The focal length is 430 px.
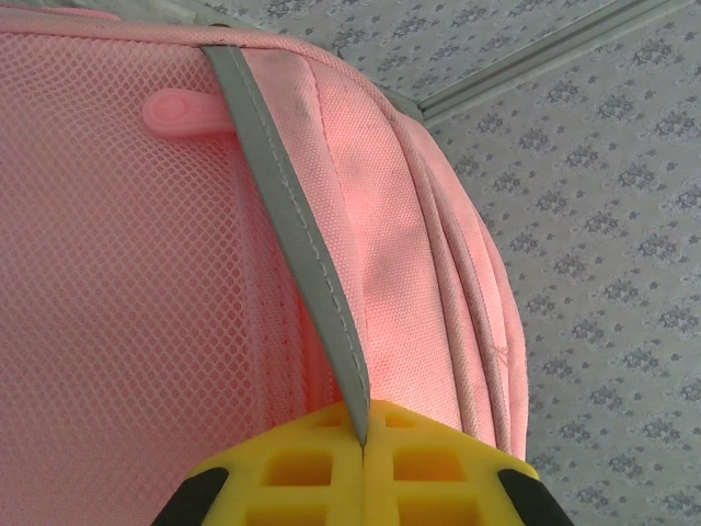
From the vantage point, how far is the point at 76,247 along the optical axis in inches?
3.64

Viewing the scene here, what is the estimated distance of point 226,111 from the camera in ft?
0.33

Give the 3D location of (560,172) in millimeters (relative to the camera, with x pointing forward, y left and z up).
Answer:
(726, -361, 154)

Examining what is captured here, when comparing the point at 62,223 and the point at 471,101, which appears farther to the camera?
the point at 471,101

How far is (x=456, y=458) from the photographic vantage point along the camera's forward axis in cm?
6.8

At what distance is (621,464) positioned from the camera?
71.3 cm

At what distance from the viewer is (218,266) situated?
0.10m

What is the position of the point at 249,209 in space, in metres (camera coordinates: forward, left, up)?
(0.100, 0.023, 0.012)

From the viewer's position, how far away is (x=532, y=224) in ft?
2.49

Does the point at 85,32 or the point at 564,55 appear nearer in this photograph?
the point at 85,32

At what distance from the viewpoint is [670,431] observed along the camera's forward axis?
67.3cm

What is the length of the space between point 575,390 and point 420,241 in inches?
29.74

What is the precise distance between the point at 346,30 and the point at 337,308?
1.818ft

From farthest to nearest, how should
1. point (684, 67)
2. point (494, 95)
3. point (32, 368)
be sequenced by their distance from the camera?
point (494, 95) > point (684, 67) > point (32, 368)

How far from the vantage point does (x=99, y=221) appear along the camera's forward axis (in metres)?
0.09

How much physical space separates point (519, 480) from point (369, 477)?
0.070ft

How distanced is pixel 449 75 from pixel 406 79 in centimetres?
8.4
